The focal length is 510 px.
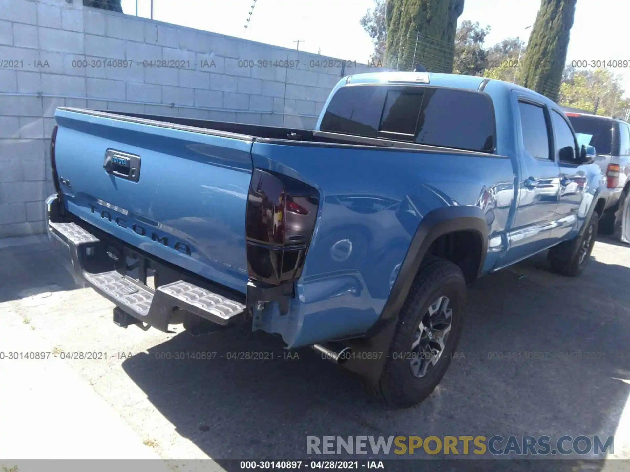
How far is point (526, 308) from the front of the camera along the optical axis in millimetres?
5199

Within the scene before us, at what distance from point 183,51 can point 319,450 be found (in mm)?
5647

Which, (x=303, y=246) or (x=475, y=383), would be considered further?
(x=475, y=383)

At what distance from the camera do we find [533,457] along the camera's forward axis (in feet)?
9.54

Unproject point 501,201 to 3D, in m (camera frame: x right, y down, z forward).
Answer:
(1.33, -0.24, 3.67)

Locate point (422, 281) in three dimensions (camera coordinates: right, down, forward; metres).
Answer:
(0.61, 0.26, 2.94)

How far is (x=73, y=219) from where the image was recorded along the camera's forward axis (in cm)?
346

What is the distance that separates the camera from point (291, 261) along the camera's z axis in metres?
2.15

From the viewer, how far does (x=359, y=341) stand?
2701 mm

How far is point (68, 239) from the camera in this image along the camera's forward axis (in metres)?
3.04

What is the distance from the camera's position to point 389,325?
272 cm

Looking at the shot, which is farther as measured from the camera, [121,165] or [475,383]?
[475,383]

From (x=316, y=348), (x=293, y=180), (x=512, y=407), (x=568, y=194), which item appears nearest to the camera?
(x=293, y=180)

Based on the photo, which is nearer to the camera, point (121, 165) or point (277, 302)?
point (277, 302)

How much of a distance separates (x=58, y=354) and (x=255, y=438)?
5.24 ft

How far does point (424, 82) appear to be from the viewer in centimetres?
420

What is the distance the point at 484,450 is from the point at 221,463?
58.1 inches

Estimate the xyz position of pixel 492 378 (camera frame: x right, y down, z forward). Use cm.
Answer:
(128, 103, 370)

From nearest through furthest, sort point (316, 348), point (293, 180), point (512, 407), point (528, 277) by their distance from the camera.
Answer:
point (293, 180)
point (316, 348)
point (512, 407)
point (528, 277)

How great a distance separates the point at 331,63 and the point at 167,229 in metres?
7.01

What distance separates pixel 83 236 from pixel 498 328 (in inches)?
138

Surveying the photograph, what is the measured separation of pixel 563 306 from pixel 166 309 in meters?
4.42

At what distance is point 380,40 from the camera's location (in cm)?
4266
